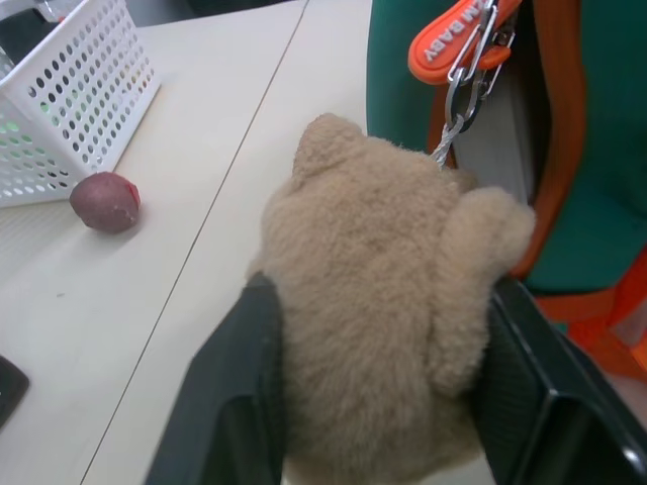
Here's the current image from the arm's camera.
Could you work out the distance between the plush charm at (374, 332) and the spot at (58, 260)? Use a full sentence.
=> The estimated distance from the spot at (58, 260) to the plush charm at (374, 332) is 0.436 m.
Tell me the distance between the camera and the plush charm at (374, 332). Use a full sentence.
=> Looking through the camera, the plush charm at (374, 332) is about 0.069 m away.
The spot at (425, 464) — depth? Use a full sentence.
=> In camera coordinates, the spot at (425, 464) has a depth of 0.074 m.
I want to know how far the spot at (63, 119) is from the spot at (425, 464). Use a full sentence.
=> The distance separating the spot at (63, 119) and the spot at (425, 464) is roughly 0.458 m.
how much behind the spot at (326, 398) is the spot at (63, 119)
Use a full sentence.
=> Measured from the camera, the spot at (63, 119) sits behind the spot at (326, 398) by 0.327 m.
Who's closer to the camera, the spot at (58, 260) or the spot at (340, 313)? Use a full sentence.
=> In the depth comparison of the spot at (58, 260) and the spot at (340, 313), the closer one is the spot at (340, 313).
What is the distance between the spot at (434, 266) and the spot at (340, 313), measured point to point? Use a full sentence.
=> The distance from the spot at (434, 266) to the spot at (340, 313) is 0.019 m.
Guess how far the spot at (434, 266) is from the lens. Use a full sentence.
=> In camera coordinates, the spot at (434, 266) has a depth of 0.073 m.
